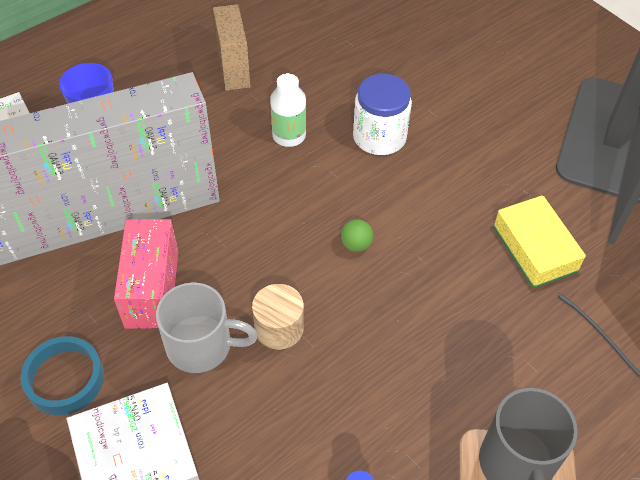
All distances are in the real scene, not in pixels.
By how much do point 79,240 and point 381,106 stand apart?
445 millimetres

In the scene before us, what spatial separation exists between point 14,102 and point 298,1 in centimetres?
49.2

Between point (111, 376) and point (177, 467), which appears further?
point (111, 376)

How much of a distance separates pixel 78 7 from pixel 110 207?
481 millimetres

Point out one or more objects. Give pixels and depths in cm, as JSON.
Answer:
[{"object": "box", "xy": [232, 47], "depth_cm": 121.2}]

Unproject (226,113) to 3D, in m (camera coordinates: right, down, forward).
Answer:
(-0.141, -0.191, 1.252)

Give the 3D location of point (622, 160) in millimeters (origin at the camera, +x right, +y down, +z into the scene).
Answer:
(435, -114, 1194)

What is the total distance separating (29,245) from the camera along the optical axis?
1.080m

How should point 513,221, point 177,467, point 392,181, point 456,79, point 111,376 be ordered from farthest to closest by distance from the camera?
point 456,79
point 392,181
point 513,221
point 111,376
point 177,467

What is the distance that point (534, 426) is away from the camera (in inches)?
30.06

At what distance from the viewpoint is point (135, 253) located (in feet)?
3.334

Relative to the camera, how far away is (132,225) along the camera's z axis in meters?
1.041

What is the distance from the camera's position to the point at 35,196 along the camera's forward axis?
3.328 ft

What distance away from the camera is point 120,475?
899 millimetres

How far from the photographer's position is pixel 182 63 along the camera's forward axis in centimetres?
131.3

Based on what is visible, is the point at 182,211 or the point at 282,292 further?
the point at 182,211

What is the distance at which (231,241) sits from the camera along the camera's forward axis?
1.117m

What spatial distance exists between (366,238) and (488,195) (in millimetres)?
205
